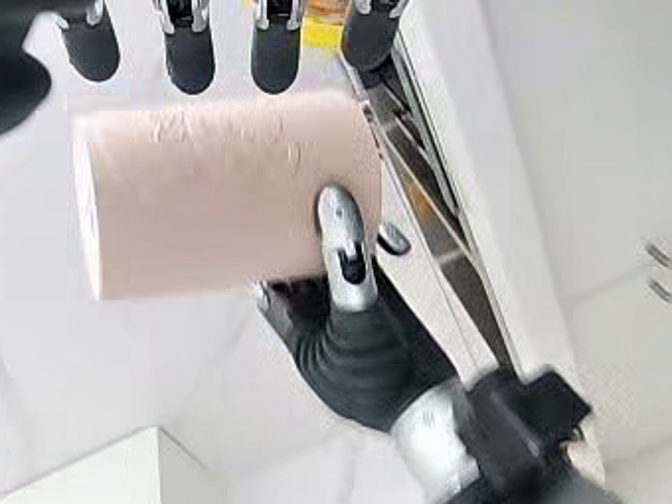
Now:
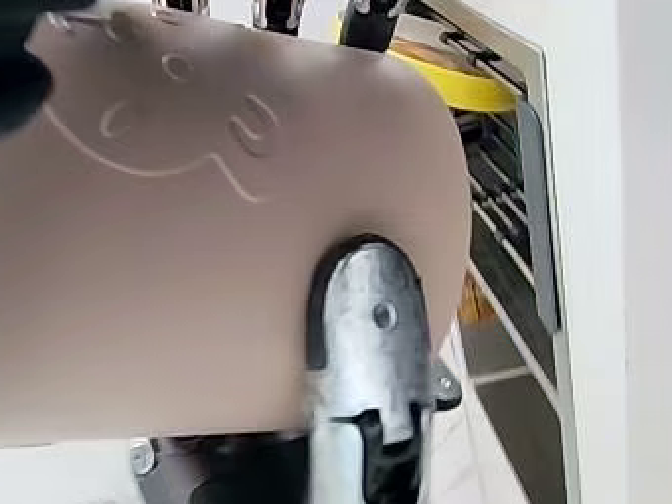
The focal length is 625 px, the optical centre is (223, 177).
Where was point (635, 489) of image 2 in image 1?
[525, 316]
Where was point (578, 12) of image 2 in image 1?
out of view
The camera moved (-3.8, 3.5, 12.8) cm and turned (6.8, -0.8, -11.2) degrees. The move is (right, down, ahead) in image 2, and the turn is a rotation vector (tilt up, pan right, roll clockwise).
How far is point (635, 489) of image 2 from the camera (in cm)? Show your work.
In image 1: (525, 316)
Lens distortion: small
With the camera's turn undone = (525, 316) rotated by (-6.8, 0.8, 11.2) degrees = (506, 458)
Shift in x = 506 − 635 = -129 px
Pixels from centre = 506 − 223 = 283 px
Depth = (focal length × move right − pixels from centre × move ahead) ÷ shift = (625 × (-3.8) − 283 × 12.8) ÷ (-129) = (-2375 − 3622.4) ÷ (-129) = -5997.4 ÷ (-129) = 46.5 cm
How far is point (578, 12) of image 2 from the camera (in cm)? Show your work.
In image 1: out of view, so can't triangulate
Depth ≈ 30.8 cm
